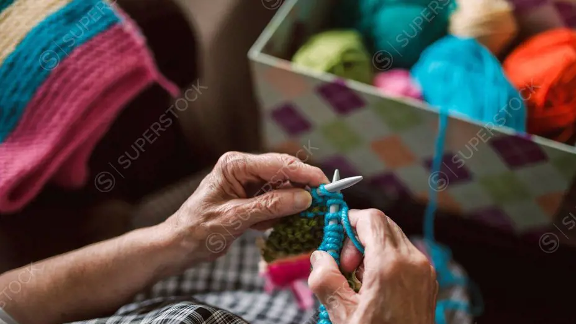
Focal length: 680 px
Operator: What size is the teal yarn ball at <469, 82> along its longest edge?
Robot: 12.3 centimetres.
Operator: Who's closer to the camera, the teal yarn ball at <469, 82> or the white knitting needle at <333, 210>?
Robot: The white knitting needle.
